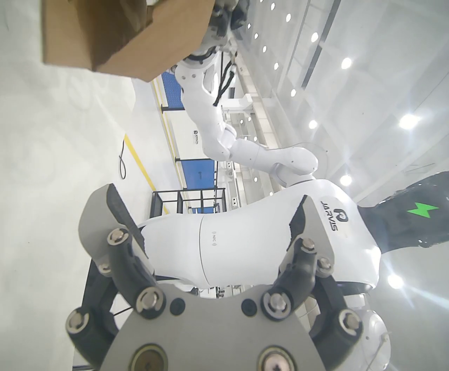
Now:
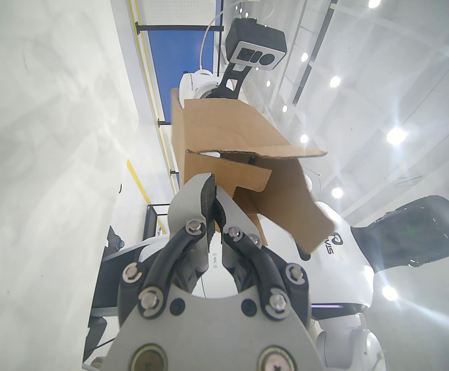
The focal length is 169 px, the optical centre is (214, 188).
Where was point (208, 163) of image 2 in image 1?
moved
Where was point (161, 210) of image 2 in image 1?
[166, 197]
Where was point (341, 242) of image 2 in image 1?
[346, 219]
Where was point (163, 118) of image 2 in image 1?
[166, 104]
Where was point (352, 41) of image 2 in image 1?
[364, 20]
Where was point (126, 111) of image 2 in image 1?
[121, 86]
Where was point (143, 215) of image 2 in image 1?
[148, 202]
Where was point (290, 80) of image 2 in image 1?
[299, 62]
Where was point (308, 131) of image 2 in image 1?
[317, 117]
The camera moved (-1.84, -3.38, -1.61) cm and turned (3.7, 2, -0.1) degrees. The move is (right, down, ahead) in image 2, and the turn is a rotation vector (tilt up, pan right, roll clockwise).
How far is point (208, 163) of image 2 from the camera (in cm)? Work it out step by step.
Same point in image 1: it moved, so can't triangulate
Depth ≈ 12.3 cm
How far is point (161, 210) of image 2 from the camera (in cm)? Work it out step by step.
Same point in image 1: (166, 197)
Lens distortion: small
With the camera's turn undone = (166, 197) rotated by (-3.7, -2, 0.1) degrees = (159, 208)
Disparity in x = 159 − 161 = -2 px, too small to triangulate
Depth ≈ 302.0 cm
